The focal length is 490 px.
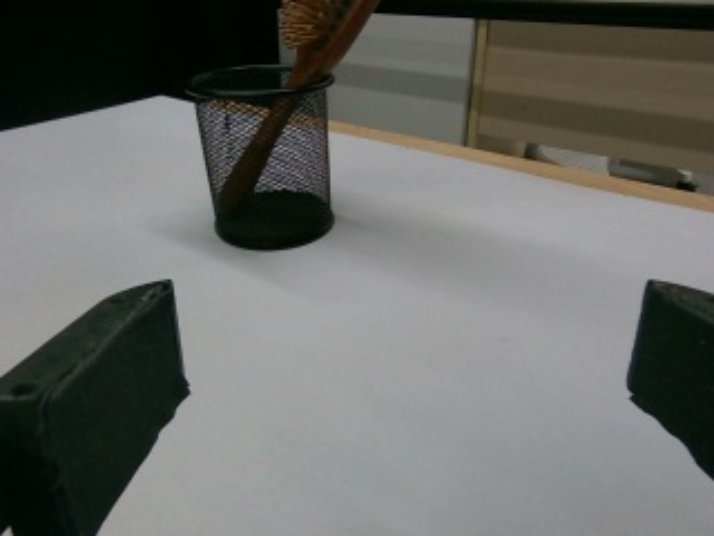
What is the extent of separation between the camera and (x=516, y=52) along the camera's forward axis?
133.4cm

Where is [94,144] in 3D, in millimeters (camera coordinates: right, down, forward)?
(-273, -129, 504)

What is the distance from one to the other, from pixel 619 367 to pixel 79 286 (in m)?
0.286

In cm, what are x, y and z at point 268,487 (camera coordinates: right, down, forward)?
(-3.1, 7.7, 16.9)

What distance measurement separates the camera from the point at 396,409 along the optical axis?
0.649ft

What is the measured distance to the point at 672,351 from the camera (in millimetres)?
82

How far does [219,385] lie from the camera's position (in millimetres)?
211

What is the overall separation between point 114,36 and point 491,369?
1.519 metres

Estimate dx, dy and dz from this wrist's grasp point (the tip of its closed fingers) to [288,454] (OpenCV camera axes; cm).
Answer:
(-3.5, 6.3, 6.8)

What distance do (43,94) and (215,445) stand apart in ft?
4.642

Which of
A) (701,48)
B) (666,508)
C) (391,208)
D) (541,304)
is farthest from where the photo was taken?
(701,48)

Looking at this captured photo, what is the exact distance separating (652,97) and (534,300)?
47.86 inches

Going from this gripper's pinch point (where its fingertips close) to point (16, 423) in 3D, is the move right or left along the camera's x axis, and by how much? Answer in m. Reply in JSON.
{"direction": "left", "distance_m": 0.050}

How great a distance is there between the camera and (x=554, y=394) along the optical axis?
204 mm

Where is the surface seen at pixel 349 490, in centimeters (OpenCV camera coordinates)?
(-0.3, 7.7, 16.8)

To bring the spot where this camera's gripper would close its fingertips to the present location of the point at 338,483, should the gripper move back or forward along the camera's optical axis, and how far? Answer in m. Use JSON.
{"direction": "forward", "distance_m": 0.058}

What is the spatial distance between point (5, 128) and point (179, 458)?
1388 mm

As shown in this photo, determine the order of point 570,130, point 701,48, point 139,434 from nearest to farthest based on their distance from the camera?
point 139,434 < point 701,48 < point 570,130

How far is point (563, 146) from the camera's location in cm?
137.9

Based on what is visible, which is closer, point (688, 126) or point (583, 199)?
point (583, 199)

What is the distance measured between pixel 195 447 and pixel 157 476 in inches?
0.63

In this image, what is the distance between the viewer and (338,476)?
0.172 metres

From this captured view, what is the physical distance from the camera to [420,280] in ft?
0.923

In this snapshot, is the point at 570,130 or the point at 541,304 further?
the point at 570,130

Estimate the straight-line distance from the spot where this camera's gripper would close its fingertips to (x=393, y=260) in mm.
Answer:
190

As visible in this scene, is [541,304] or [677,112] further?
[677,112]

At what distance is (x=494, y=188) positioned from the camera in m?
0.396
